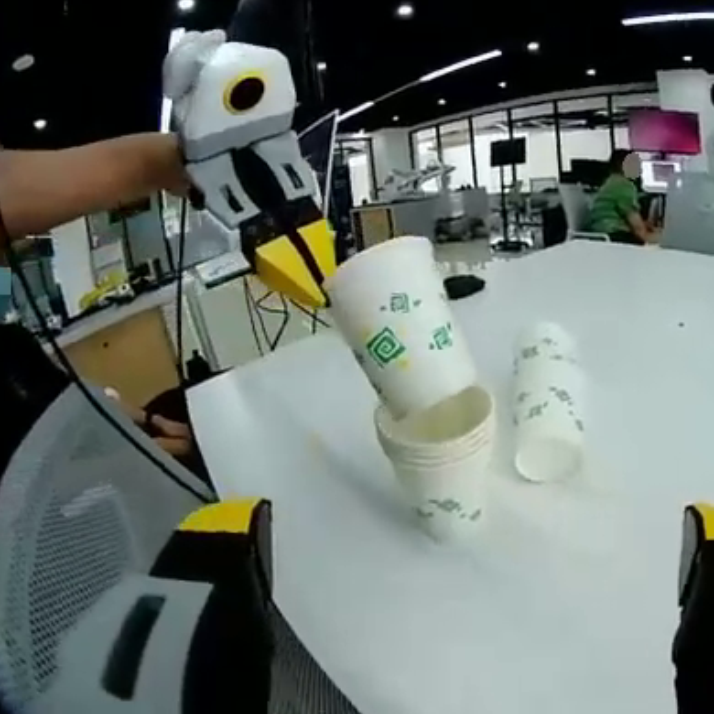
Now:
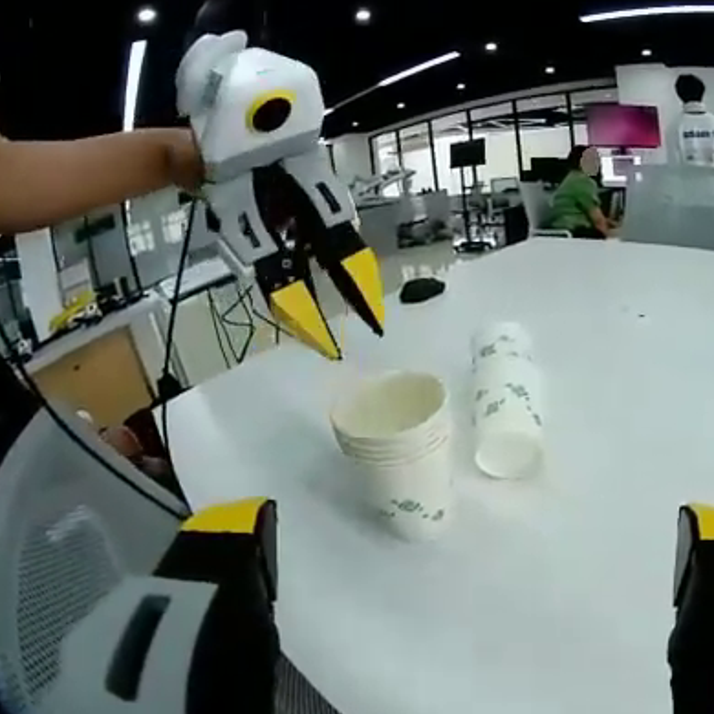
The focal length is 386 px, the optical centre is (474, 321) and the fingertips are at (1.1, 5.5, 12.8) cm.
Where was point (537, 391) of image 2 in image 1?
[580, 395]
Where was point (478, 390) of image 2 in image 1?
[521, 392]
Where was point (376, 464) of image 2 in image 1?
[410, 463]
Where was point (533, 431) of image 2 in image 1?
[575, 436]
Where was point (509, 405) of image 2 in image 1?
[552, 409]
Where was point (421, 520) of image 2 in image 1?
[458, 520]
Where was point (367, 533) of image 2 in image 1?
[400, 531]
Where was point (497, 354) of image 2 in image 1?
[540, 356]
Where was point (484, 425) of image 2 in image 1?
[525, 428]
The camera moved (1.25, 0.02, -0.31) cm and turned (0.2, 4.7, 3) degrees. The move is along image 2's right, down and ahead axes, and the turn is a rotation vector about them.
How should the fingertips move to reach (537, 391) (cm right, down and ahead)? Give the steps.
Same point in image 1: (580, 395)
Lens distortion: too large to triangulate
Depth by eye ≈ 32.1 cm
Right of the camera ≈ 5.4 cm
Down from the camera ≈ 5.9 cm
Offset = (right, down, depth) - fingertips = (5.4, 5.9, 32.1) - (1.1, 5.5, 12.8) = (4.3, 0.4, 19.3) cm
Between the fingers? no
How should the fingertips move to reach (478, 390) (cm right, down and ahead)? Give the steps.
Same point in image 1: (521, 392)
Lens distortion: small
With the camera's turn undone = (521, 392) rotated by (-0.2, -4.7, -3) degrees = (493, 391)
Parallax in x = 493 - 478 = 15 px
Pixels from centre = 493 - 474 = 19 px
Depth = (focal length * move right - pixels from centre * move ahead) / parallax = (386 * 1.25 - 19 * (-0.31)) / 15 = (482.5 - (-5.89)) / 15 = 488.39 / 15 = 32.6 cm
Right of the camera = (x - centre x) * depth / focal length = (478 - 474) * 32.6 / 386 = 0.3 cm
Down from the camera = (y - centre y) * depth / focal length = (390 - 321) * 32.6 / 386 = 5.8 cm
Offset = (right, down, depth) - fingertips = (0.3, 5.8, 32.6) - (1.1, 5.5, 12.8) = (-0.8, 0.3, 19.8) cm
Between the fingers? no
